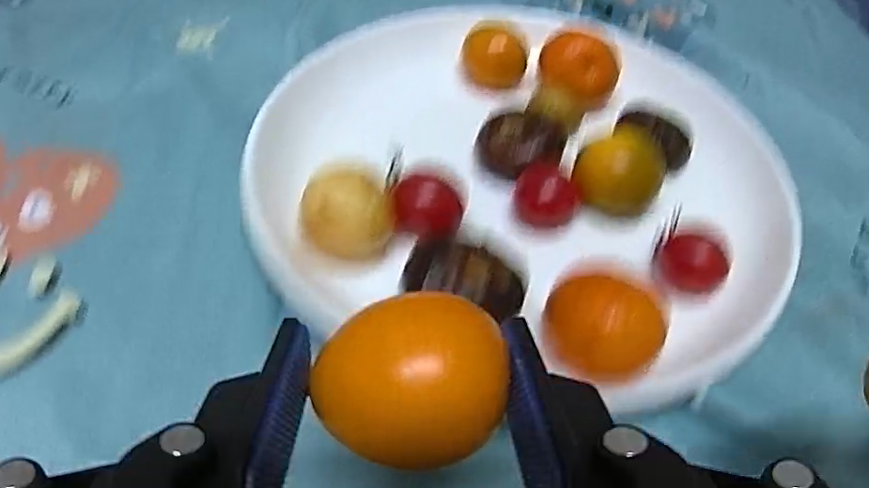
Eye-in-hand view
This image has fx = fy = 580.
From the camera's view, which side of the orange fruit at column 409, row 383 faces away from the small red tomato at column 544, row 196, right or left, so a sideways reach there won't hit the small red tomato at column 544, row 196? left
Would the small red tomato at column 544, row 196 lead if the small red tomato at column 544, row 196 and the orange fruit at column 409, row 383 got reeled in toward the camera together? no
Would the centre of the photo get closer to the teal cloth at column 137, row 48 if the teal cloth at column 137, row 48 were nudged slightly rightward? yes
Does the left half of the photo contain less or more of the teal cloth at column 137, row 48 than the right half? more
